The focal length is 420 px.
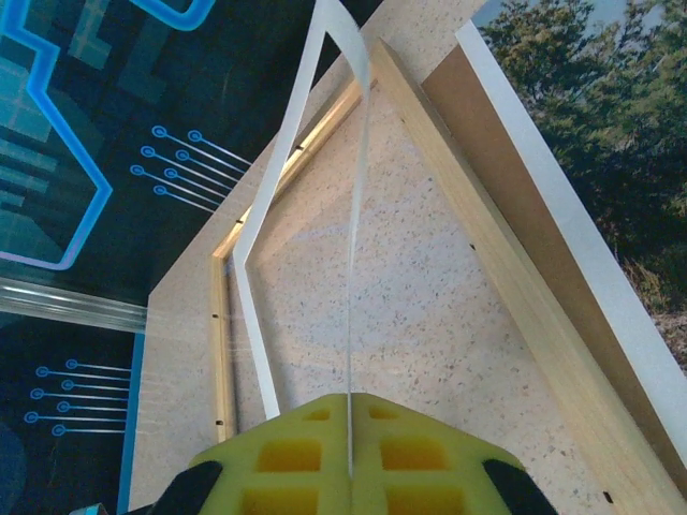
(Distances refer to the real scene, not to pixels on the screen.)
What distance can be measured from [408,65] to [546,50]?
139 millimetres

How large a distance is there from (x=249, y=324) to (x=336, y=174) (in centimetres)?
18.0

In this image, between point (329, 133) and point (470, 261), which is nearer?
point (470, 261)

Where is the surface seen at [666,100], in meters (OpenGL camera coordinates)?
(0.163, 0.082, -0.211)

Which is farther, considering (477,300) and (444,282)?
(444,282)

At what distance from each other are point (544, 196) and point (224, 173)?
465 millimetres

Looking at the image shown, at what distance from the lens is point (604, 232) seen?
0.706 feet

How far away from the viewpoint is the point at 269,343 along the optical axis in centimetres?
42.8

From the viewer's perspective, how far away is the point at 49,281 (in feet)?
2.35

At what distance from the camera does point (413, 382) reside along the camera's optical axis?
28.1 cm

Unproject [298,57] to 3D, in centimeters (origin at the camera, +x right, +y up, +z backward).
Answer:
(-5.4, 23.8, -48.7)

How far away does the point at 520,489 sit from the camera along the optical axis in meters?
0.06

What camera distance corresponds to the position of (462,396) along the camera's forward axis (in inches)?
9.91

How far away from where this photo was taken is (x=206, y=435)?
0.47 metres

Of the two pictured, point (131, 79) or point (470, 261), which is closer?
point (470, 261)

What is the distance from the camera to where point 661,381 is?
0.18m

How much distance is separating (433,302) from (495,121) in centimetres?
13.2
